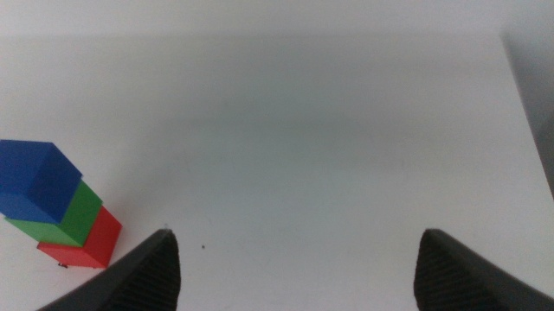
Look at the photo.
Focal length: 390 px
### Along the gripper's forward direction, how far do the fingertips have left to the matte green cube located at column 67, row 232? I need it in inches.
7.9 inches along the approach axis.

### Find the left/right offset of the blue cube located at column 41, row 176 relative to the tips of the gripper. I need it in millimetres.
Estimate: 191 millimetres to the left.

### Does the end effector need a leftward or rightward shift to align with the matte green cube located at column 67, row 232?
Left!

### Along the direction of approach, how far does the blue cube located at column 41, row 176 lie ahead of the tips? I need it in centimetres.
About 18.1 centimetres.

